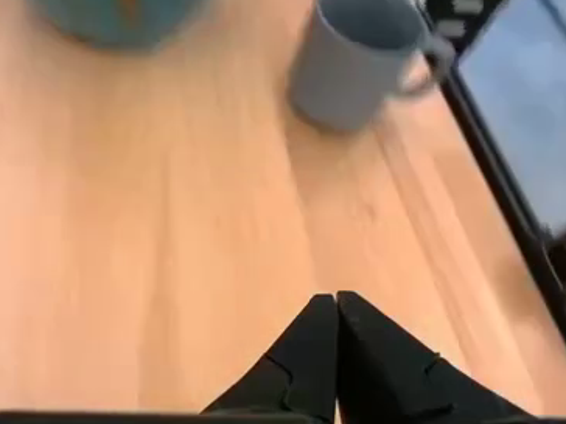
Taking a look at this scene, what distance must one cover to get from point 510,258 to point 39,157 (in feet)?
1.163

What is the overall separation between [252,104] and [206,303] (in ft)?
0.290

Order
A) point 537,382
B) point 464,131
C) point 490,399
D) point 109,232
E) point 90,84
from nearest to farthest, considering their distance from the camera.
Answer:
point 490,399
point 109,232
point 90,84
point 537,382
point 464,131

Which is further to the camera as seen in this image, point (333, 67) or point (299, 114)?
point (299, 114)

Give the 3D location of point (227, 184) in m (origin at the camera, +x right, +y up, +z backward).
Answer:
(-0.020, 0.010, -0.188)

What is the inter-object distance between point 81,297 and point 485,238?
33.6 centimetres

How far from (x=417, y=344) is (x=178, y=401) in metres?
0.092

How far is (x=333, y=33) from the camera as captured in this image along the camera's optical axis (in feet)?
1.123

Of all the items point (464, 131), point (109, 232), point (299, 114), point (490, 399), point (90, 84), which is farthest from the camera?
point (464, 131)

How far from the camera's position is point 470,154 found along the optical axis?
0.448 m

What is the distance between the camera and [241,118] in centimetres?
20.5

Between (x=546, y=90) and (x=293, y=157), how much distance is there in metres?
1.790

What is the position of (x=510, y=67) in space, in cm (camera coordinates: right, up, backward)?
(84.3, 53.5, -186.1)

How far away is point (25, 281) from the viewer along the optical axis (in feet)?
0.498

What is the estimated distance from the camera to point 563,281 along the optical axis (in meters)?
0.379

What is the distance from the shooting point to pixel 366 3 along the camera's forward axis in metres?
0.384

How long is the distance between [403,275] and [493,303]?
75 millimetres

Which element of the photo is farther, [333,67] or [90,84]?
[333,67]

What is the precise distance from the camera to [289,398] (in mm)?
60

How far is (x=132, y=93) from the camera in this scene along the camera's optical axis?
0.647ft

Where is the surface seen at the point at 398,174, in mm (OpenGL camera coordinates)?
(95, 30, -412)

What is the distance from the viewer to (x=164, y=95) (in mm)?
201

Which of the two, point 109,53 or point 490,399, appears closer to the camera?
point 490,399
